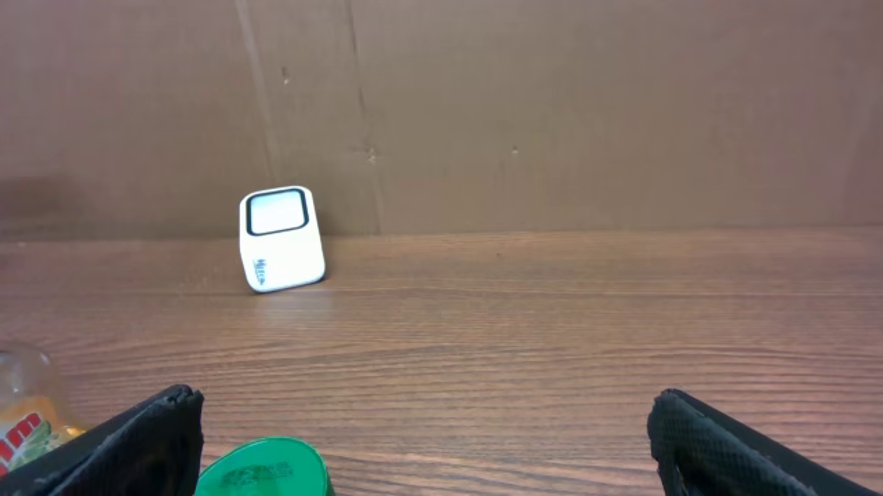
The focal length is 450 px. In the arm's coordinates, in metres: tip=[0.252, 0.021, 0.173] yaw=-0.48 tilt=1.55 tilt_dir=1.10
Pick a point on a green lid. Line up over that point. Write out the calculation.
Green lid: at (273, 467)
Spot straight below the gripper: below the picture
Offset right in the picture ≈ -0.085 m
Offset up in the picture ≈ 0.070 m
Picture right, in the arm's axes = (cos(yaw), sin(yaw)) = (cos(-0.48), sin(-0.48)) = (0.887, -0.462)
Picture up, in the arm's axes = (-sin(yaw), cos(yaw)) = (0.462, 0.887)
Move = offset right * picture right + offset up * picture up = -0.085 * (0.887, -0.462) + 0.070 * (0.462, 0.887) = (-0.043, 0.101) m
New position = tip + move = (0.252, 0.021) + (-0.043, 0.101) = (0.209, 0.122) m
Distance to move = sqrt((-0.043)^2 + 0.101^2) = 0.110 m
Lined up before the move (within 0.02 m)? 0.110 >= 0.02, so no
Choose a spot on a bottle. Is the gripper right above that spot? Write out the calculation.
Bottle: at (37, 426)
Spot straight below the gripper: below the picture
Offset right in the picture ≈ -0.212 m
Offset up in the picture ≈ 0.091 m
Picture right, in the arm's axes = (cos(yaw), sin(yaw)) = (cos(-0.48), sin(-0.48)) = (0.887, -0.462)
Picture up, in the arm's axes = (-sin(yaw), cos(yaw)) = (0.462, 0.887)
Move = offset right * picture right + offset up * picture up = -0.212 * (0.887, -0.462) + 0.091 * (0.462, 0.887) = (-0.146, 0.179) m
New position = tip + move = (0.252, 0.021) + (-0.146, 0.179) = (0.106, 0.200) m
Distance to move = sqrt((-0.146)^2 + 0.179^2) = 0.231 m
Lined up (within 0.02 m)? 0.231 >= 0.02, so no
